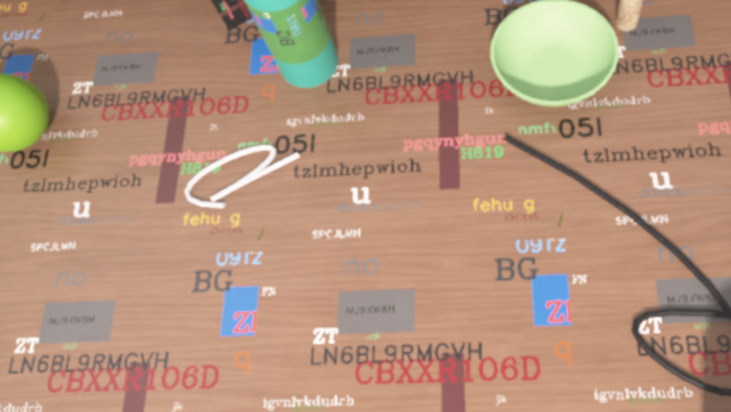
**From this vantage point, how far off is the spot at pixel 89,82?
Options: 60.1 inches | 117.8 inches | 30.7 inches**
30.7 inches

**which one is more distant the spot at pixel 623,203 or the spot at pixel 104,192
Options: the spot at pixel 623,203 | the spot at pixel 104,192**
the spot at pixel 104,192

**What's the camera's distance to the spot at pixel 641,218?
Options: 23.6 inches | 48.7 inches | 69.9 inches | 33.9 inches**
23.6 inches

**The spot at pixel 578,206 — depth?
Options: 24.4 inches | 73.2 inches | 42.3 inches | 126.7 inches**
24.4 inches

**Range to the spot at pixel 7,277?
Options: 27.5 inches | 45.4 inches**
27.5 inches

